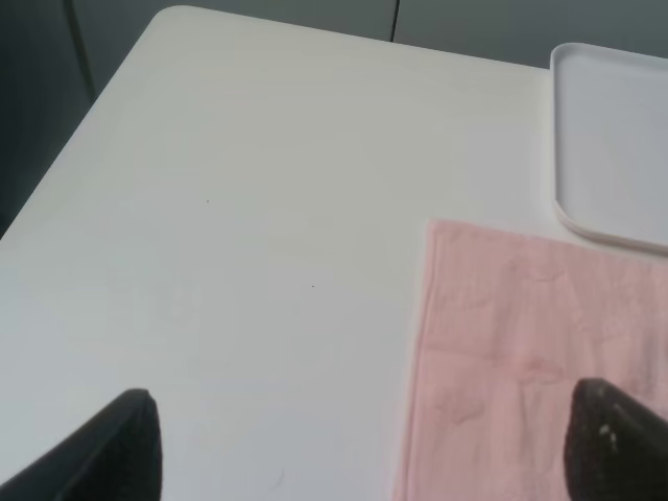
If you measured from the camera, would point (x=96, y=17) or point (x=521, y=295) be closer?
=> point (x=521, y=295)
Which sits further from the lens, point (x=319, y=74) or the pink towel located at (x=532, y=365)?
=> point (x=319, y=74)
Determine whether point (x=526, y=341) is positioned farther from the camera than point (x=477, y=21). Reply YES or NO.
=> NO
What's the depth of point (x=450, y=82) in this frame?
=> 599 mm
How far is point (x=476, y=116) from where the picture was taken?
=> 572 mm
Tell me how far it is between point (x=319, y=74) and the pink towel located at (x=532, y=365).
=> 330 mm
